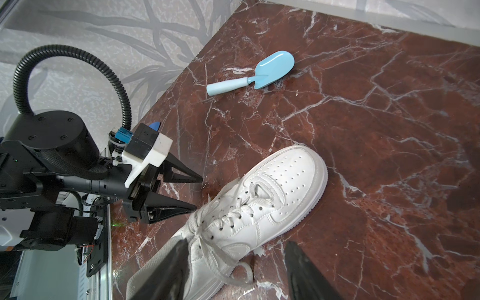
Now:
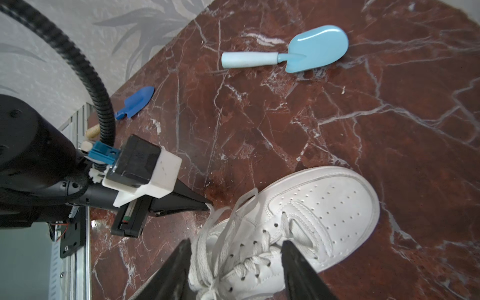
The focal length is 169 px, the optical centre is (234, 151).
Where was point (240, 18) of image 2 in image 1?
[220, 59]
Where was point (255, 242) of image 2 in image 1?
[231, 206]
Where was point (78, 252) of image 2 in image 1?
[102, 269]
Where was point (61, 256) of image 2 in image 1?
[88, 276]
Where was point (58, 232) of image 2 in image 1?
[84, 256]
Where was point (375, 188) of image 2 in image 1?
[327, 158]
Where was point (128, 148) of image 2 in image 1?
moved
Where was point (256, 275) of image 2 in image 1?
[231, 226]
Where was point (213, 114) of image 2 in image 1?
[205, 131]
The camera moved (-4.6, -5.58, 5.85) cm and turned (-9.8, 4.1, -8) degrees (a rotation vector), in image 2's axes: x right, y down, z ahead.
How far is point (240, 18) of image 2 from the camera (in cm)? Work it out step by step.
Same point in image 1: (220, 59)
Lens distortion: small, but non-square pixels can throw off triangulation
Depth ≈ 37.4 cm
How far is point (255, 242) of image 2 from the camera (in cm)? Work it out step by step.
Same point in image 1: (231, 206)
Lens distortion: small, but non-square pixels can throw off triangulation
Depth ≈ 16.4 cm
